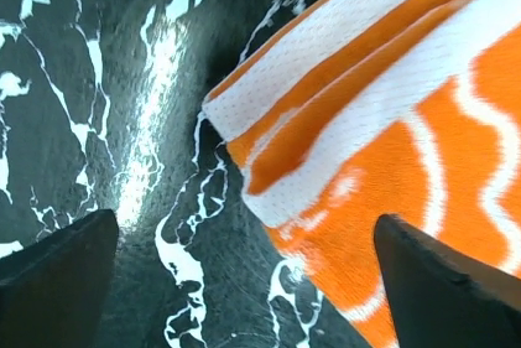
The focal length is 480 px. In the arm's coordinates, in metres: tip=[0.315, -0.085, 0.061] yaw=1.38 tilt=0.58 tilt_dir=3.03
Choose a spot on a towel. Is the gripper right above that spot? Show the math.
Towel: at (441, 94)
Where the gripper would land: (248, 208)
Error right in the image ≈ 0.065 m
Error up in the image ≈ 0.039 m
Image right, in the arm's axes = (cos(yaw), sin(yaw)) = (cos(1.38), sin(1.38)) = (0.190, 0.982)
Image up, in the arm's axes = (-sin(yaw), cos(yaw)) = (-0.982, 0.190)
Move = error right × image right + error up × image up = 0.065 × (0.190, 0.982) + 0.039 × (-0.982, 0.190) = (-0.026, 0.071) m
New position = tip + move = (0.315, -0.085) + (-0.026, 0.071) = (0.289, -0.014) m
Distance to move = √((-0.026)² + 0.071²) = 0.076 m
Lined up (within 0.02 m)? 0.076 ≥ 0.02, so no
